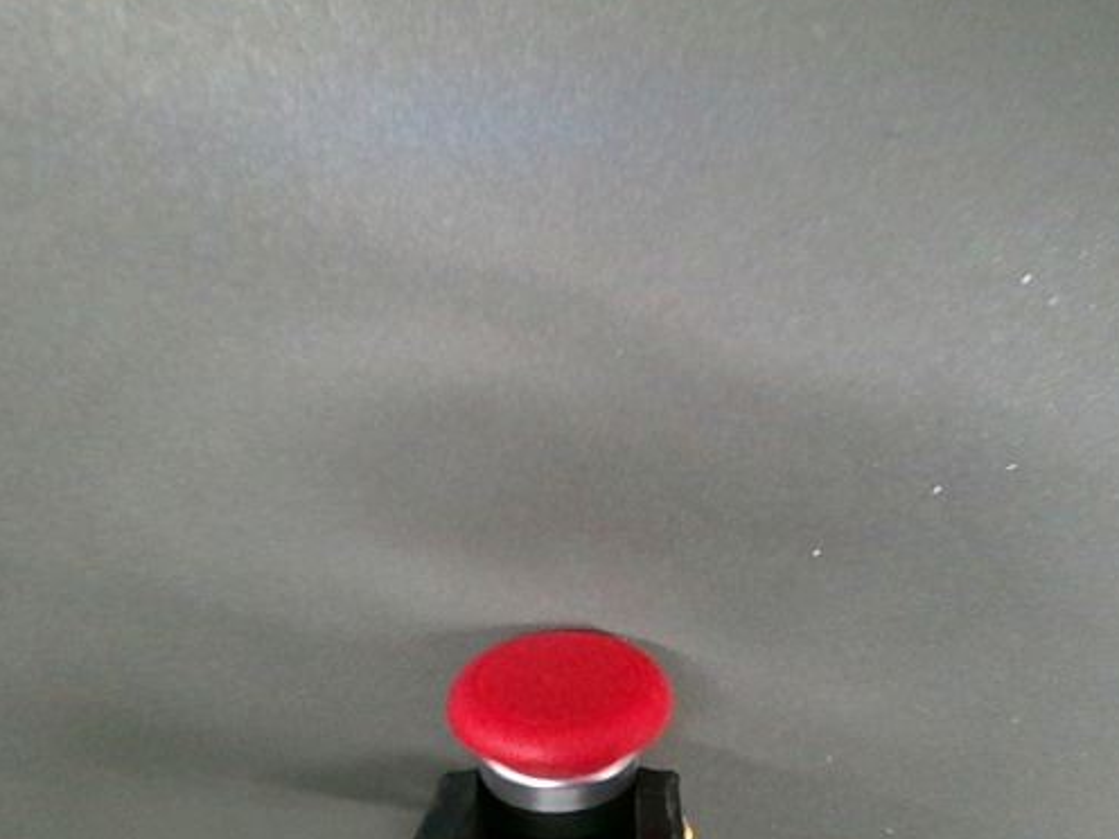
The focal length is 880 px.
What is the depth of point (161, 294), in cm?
14.7
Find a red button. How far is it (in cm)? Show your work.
Position in the image: (562, 702)
Opposite edges: (445, 704), (671, 704)
Size in the image = 671 - 445 = 226 px
True size ≈ 3.9 cm
Distance from the camera = focal length · true size / size in the image = 880 · 3.9 / 226 = 15.2 cm
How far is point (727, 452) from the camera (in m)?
0.160
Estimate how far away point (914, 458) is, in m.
0.162
